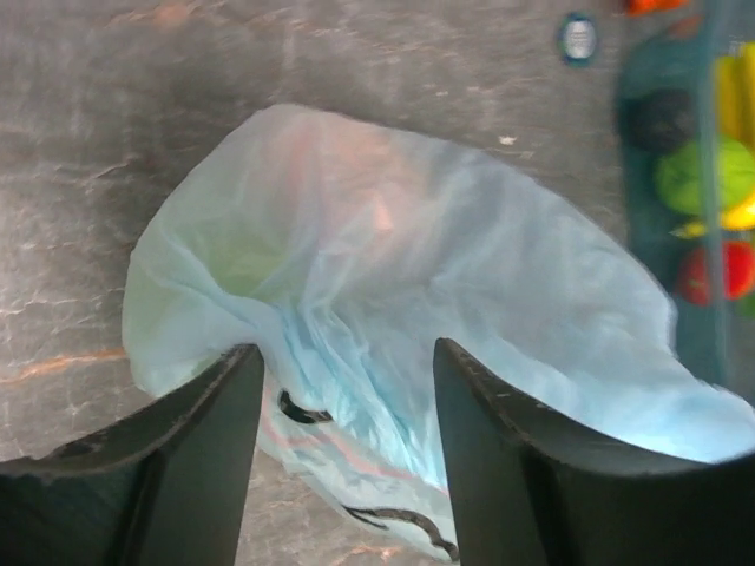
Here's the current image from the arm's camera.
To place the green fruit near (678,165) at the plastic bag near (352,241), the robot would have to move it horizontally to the left in the image.
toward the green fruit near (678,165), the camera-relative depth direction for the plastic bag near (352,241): farther
